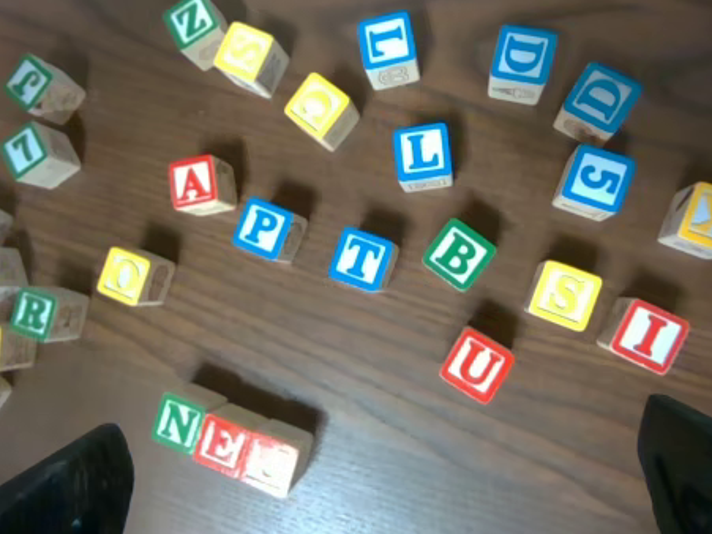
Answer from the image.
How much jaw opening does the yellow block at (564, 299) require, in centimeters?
3 cm, roughly.
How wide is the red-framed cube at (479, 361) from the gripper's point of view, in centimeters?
Around 3 cm, I'd say.
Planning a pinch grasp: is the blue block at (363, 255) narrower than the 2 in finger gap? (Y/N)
Y
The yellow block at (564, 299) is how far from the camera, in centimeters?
The yellow block at (564, 299) sits about 27 cm away.
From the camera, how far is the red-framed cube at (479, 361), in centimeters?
Approximately 27 cm.
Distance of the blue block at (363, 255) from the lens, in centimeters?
Depth: 29 cm.
